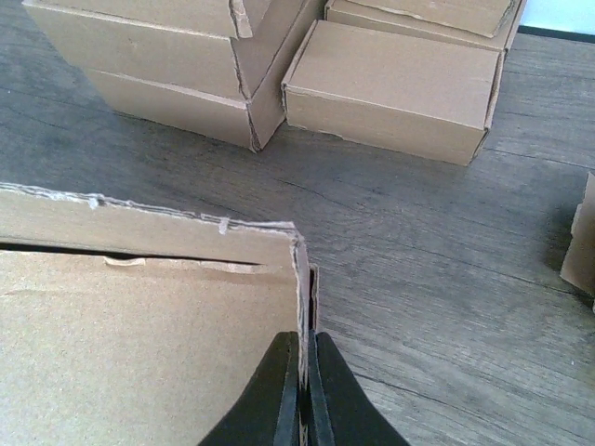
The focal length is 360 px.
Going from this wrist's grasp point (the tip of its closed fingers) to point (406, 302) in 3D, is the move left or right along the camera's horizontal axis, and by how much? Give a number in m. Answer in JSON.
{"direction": "right", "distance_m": 0.087}

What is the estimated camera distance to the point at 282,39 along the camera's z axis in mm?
328

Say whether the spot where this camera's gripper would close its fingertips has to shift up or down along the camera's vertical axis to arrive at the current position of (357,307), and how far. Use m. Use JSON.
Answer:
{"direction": "down", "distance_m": 0.033}

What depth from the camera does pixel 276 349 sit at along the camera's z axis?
82mm

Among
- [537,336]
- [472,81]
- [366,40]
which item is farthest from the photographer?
[366,40]

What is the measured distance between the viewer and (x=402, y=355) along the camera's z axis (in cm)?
27.4

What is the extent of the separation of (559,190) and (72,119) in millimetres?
497

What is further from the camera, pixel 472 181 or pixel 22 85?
pixel 22 85

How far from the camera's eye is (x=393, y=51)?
334 mm

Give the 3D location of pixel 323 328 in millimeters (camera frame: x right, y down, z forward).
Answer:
(22, 83, 287)

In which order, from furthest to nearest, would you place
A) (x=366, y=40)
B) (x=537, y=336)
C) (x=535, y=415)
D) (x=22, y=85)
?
1. (x=22, y=85)
2. (x=366, y=40)
3. (x=537, y=336)
4. (x=535, y=415)

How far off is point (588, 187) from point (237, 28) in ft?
0.97

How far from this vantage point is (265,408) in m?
0.06

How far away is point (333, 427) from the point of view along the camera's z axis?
56mm

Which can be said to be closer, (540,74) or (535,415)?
(535,415)

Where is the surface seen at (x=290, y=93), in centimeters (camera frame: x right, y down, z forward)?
(-0.5, -11.9, 33.3)

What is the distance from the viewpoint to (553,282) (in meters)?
0.29

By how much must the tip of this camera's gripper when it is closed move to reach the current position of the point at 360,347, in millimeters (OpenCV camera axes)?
(48, 61, 183)

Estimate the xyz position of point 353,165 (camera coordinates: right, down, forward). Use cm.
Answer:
(5.5, -5.5, 34.7)

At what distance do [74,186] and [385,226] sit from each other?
1.005 feet

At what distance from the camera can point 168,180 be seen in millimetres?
356

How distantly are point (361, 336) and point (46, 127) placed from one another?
0.40 meters

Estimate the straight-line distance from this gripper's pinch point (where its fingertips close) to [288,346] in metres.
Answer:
0.01

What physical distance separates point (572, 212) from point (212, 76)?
0.33m

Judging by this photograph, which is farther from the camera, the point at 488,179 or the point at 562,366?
the point at 488,179

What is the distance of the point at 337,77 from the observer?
32.7cm
